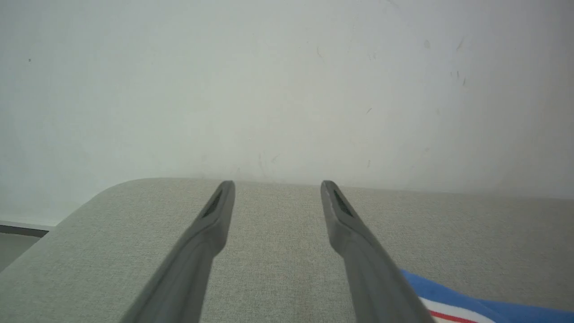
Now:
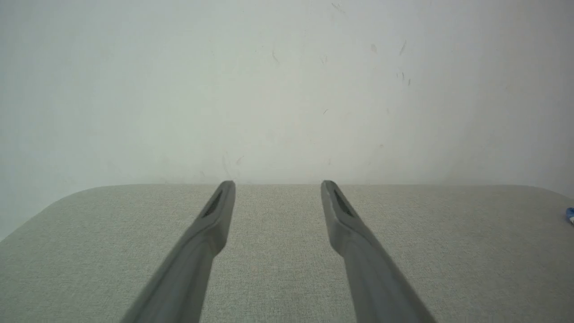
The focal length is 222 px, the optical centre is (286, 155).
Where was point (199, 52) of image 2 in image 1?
[243, 49]
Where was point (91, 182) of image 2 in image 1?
[134, 173]
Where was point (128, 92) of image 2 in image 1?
[173, 88]
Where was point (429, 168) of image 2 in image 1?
[478, 176]
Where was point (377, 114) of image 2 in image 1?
[425, 116]
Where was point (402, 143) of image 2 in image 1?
[450, 148]
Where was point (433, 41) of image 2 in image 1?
[494, 38]
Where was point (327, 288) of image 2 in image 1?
hidden
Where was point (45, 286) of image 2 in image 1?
[97, 277]
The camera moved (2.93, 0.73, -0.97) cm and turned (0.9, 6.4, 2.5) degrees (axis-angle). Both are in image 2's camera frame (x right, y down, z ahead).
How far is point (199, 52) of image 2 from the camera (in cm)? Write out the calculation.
In image 1: (243, 49)
Lens distortion: small
Corrected for the turn = (243, 49) rotated by (-0.9, -6.4, -2.5) degrees = (212, 53)
Parallax in x = 212 - 199 = 13 px
Pixels from centre = 212 - 286 = -74 px
Depth = (focal length * move right - pixels from centre * move ahead) / parallax = (222 * 2.93 - (-74) * (-0.97)) / 13 = (650.46 - 71.78) / 13 = 578.68 / 13 = 44.5 cm
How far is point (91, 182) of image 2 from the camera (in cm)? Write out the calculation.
In image 1: (134, 173)
Lens distortion: too large to triangulate
Estimated depth ~ 55.0 cm
